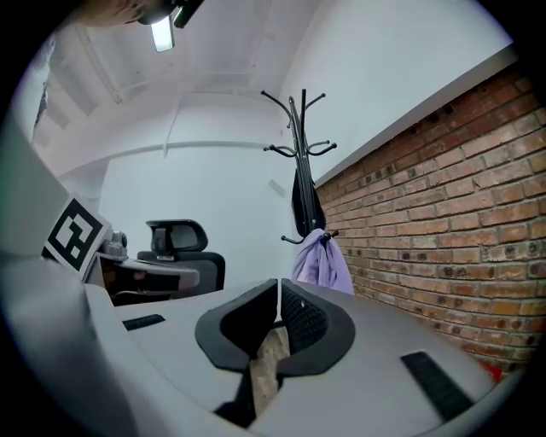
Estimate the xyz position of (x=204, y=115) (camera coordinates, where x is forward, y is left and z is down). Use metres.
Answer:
(1.278, 0.921, -1.312)

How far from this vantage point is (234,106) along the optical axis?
140.3cm

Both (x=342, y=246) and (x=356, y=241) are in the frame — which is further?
(x=342, y=246)

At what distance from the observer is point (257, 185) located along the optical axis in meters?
1.363

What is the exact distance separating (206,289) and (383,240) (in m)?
0.920

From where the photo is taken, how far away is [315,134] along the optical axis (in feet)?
2.726

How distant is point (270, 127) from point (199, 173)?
1069 mm

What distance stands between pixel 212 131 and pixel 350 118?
1.468 m

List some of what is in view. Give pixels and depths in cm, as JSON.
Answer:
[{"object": "purple garment", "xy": [323, 259], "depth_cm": 32.0}]

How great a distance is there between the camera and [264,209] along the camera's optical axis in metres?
1.336

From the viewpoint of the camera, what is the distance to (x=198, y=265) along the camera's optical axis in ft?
1.719

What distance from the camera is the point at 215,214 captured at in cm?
120.4

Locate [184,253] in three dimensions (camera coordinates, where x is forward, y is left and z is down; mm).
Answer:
(507, 417, 168)

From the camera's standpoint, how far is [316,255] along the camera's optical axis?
327 millimetres

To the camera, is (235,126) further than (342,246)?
Yes

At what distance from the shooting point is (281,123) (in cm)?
153.1

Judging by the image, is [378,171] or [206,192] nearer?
[378,171]

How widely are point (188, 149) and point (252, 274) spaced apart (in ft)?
5.086
